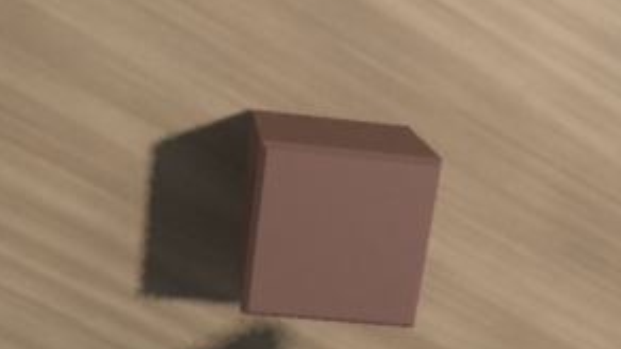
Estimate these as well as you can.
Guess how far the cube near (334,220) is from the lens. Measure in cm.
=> 17.0 centimetres.
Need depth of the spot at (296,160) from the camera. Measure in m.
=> 0.167 metres.
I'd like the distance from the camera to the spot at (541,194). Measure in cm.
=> 20.9 centimetres.
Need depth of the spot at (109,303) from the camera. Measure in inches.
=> 8.1 inches.
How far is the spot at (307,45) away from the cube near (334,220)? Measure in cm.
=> 4.3 centimetres.
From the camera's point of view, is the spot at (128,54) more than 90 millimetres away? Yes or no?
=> Yes.
